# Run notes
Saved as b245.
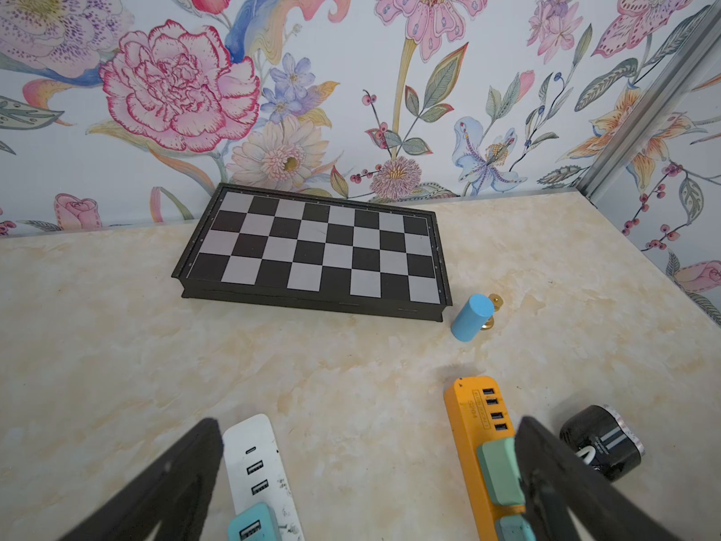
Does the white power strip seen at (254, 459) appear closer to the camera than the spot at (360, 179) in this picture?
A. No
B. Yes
B

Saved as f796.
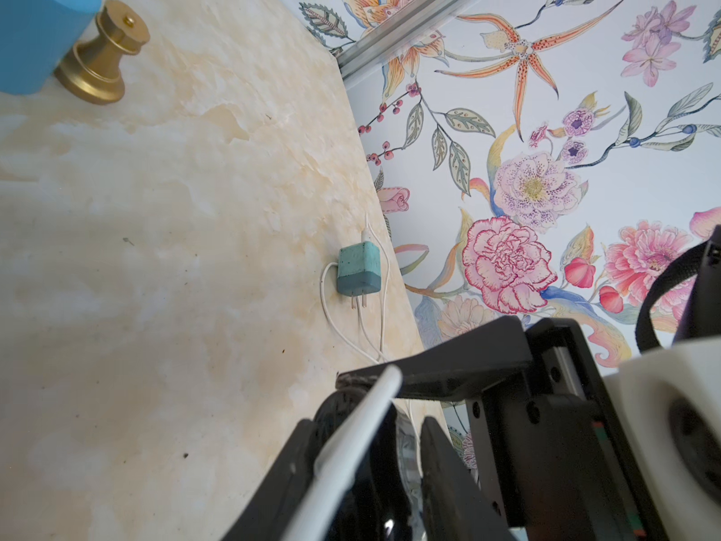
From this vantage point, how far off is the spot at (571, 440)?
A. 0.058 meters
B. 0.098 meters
B

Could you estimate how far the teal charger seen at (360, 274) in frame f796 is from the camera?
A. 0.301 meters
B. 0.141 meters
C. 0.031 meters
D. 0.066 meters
A

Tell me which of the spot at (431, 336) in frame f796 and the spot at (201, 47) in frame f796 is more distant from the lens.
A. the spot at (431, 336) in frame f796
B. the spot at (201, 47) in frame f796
A

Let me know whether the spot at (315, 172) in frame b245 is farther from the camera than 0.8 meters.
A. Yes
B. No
B

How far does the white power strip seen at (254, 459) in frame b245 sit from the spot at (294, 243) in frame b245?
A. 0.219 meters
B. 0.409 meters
A

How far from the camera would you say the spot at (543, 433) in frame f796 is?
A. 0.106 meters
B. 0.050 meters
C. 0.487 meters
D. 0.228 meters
A

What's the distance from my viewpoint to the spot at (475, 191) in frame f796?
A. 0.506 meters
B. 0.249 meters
A

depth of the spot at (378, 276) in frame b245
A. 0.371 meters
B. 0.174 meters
A

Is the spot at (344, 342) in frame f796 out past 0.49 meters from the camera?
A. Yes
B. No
B

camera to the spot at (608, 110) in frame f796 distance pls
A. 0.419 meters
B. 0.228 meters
A

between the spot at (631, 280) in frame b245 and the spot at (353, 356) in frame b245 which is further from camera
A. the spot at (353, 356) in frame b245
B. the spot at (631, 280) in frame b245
B

